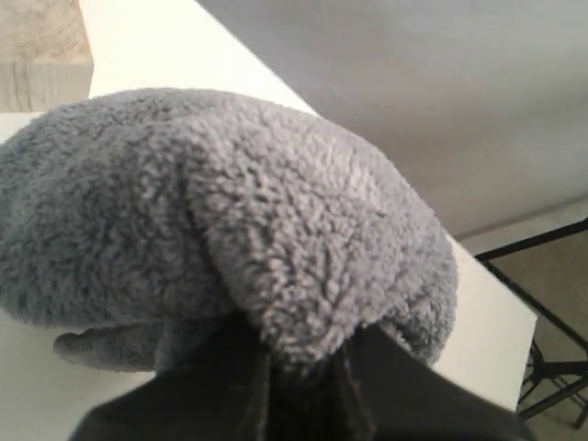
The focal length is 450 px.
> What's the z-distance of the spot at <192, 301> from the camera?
approximately 9.0cm
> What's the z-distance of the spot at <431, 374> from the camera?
approximately 7.1cm
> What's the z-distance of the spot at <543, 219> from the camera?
approximately 112.2cm
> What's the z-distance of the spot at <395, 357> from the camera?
approximately 7.5cm
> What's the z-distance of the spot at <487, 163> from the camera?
approximately 111.0cm
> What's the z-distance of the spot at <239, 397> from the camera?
approximately 6.0cm
